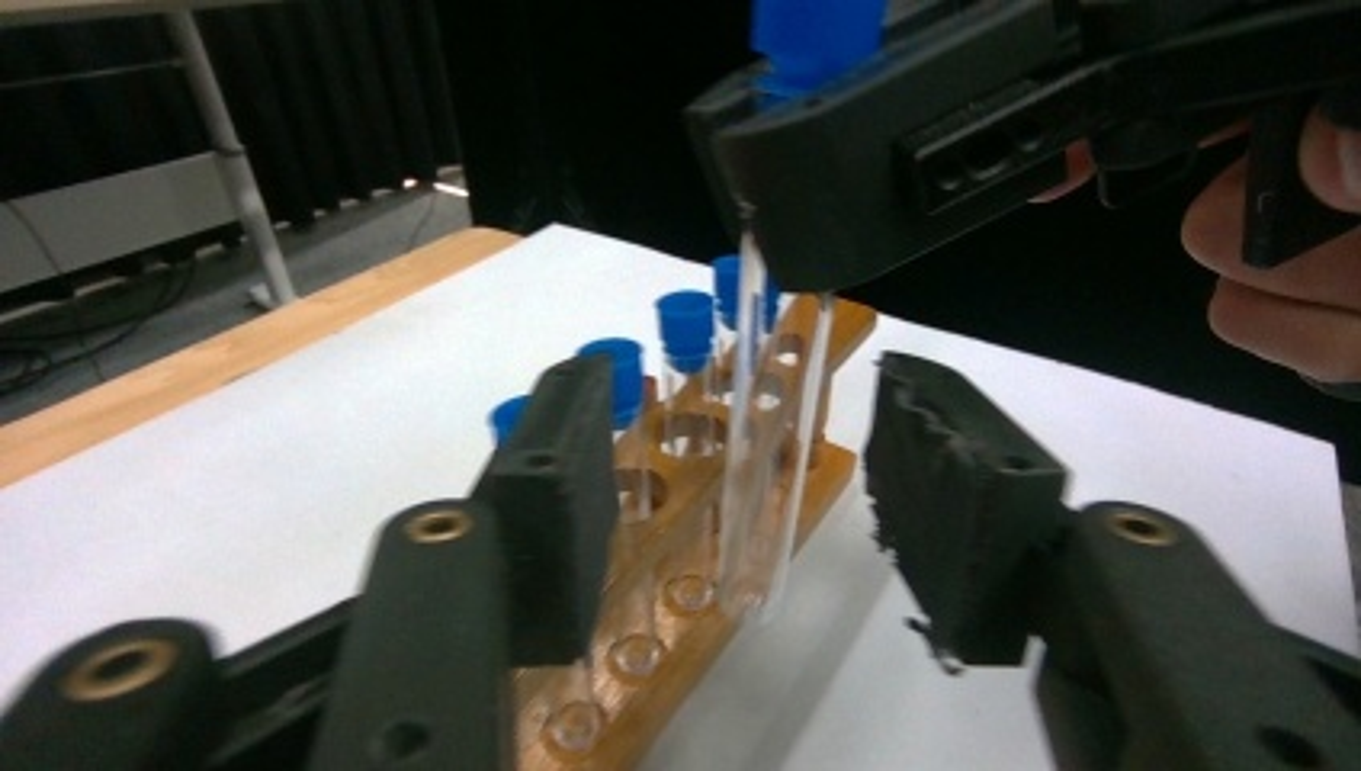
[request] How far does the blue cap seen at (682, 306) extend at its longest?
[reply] 0.9 inches.
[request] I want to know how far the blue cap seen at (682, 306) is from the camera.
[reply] 7.6 inches.
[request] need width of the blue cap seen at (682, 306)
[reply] 0.6 inches.
